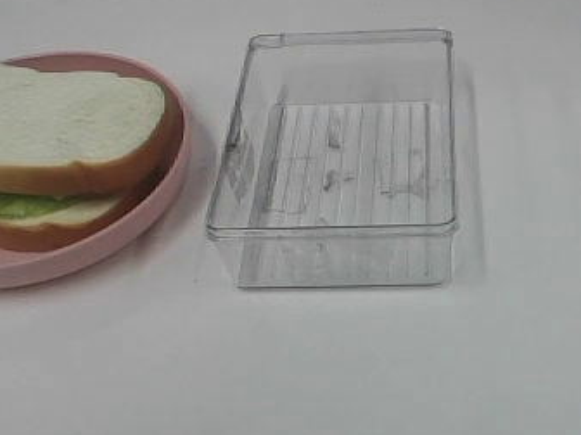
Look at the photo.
Laying a cloth over one half of the frame, right or left, which half leaves the sandwich covered?
Left.

To tow the sandwich further from the centre of the photo, which side of it should the rope be tied to, right or left?
Left.

